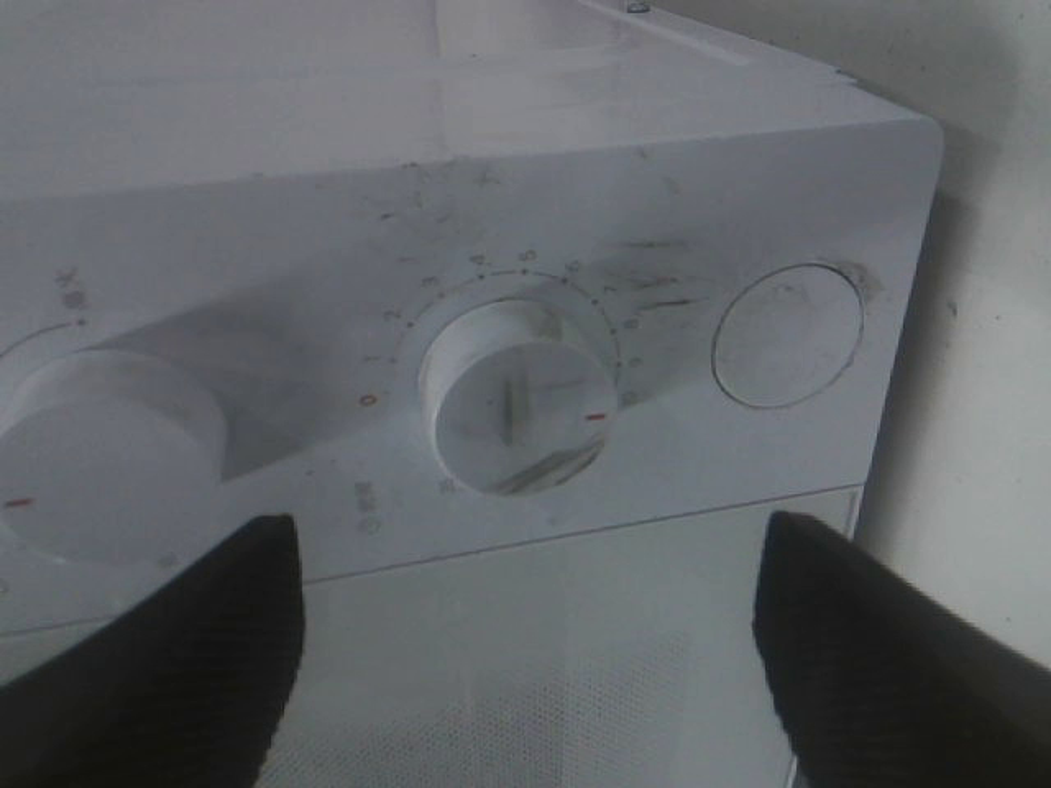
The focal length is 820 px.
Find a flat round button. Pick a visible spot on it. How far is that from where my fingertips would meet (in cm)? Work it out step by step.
Where the fingertips would meet: pixel (527, 575), depth ≈ 12.0 cm
Flat round button: pixel (787, 337), depth ≈ 18.0 cm
Forward = object depth - fingertip depth = 18.0 - 12.0 = 6.0 cm
Right of the fingertips ≈ 5.7 cm
Down from the fingertips ≈ -3.7 cm
Distance = √(forward² + right² + down²) = √(6.0² + 5.7² + (-3.7)²) = 9.1 cm
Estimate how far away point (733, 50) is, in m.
0.237
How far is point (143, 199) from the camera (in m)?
0.137
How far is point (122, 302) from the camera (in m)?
0.144
